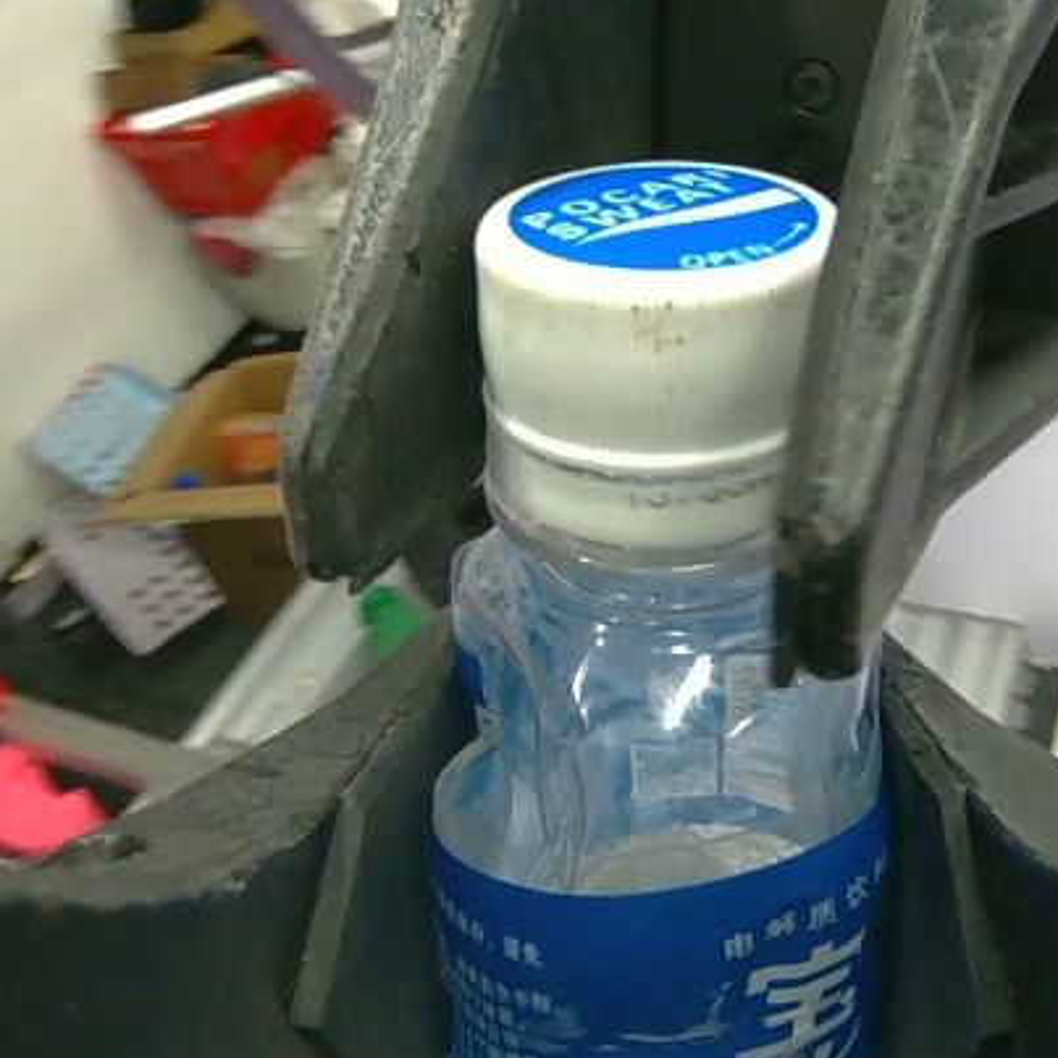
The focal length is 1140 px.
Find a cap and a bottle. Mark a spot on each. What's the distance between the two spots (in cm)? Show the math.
Cap: pixel (649, 261), depth ≈ 8.5 cm
Bottle: pixel (657, 812), depth ≈ 10.0 cm
Offset in the image plane ≈ 4.5 cm
Depth offset = 10.0 − 8.5 = 1.5 cm
Distance = √(offset in the image plane² + depth offset²) = √(4.5² + 1.5²) = 4.7 cm
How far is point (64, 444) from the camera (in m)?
2.233
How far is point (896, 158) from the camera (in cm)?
7.9
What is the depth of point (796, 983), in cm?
10.4
